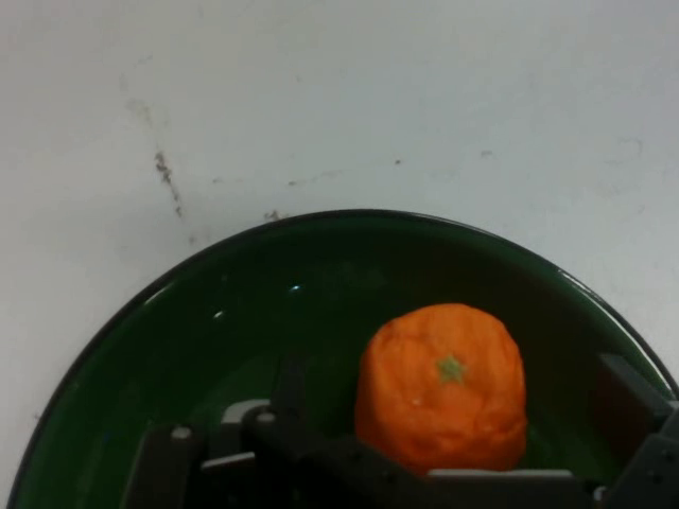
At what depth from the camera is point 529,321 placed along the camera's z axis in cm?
22.7

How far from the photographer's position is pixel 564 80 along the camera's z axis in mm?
301

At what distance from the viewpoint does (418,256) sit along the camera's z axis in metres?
0.240

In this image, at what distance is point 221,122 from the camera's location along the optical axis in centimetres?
30.5

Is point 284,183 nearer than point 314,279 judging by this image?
No

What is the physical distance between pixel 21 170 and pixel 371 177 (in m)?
0.163

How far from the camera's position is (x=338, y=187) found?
11.19 inches

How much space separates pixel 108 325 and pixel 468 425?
130 millimetres

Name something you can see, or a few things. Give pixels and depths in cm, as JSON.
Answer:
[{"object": "orange fruit", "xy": [444, 386], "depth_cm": 19.0}]

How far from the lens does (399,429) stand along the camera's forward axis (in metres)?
0.187

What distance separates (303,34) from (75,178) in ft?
0.431

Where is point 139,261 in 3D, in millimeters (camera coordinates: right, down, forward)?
(-86, 3, 275)

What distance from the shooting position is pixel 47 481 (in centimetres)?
21.1

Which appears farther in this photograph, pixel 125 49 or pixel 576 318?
pixel 125 49

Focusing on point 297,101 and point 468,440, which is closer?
point 468,440

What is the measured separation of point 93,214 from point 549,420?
0.207 meters

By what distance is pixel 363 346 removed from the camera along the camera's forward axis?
245 mm

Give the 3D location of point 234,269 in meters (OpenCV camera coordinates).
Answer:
(-0.040, 0.006, 0.241)
